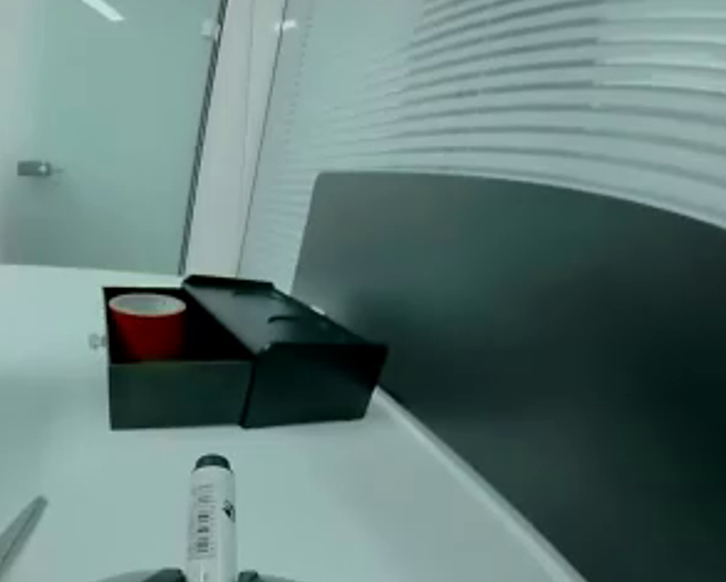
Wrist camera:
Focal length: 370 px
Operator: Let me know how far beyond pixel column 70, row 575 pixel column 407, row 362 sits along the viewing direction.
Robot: About 30 centimeters further away.
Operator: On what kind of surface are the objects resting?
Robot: The objects are resting on a smooth white tabletop.
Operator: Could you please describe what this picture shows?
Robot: The picture shows a white marker with a dark end near a gripper, with a black box holding a red cup-like object on a white table beside a dark panel.
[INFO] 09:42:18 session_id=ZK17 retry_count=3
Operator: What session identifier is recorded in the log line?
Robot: The session identifier recorded in the log line is ZK17.
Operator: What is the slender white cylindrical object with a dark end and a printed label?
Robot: A marker
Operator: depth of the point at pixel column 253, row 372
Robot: Its depth is about 28 centimeters.
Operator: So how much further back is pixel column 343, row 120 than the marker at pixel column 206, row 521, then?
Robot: 55 centimeters more distance.
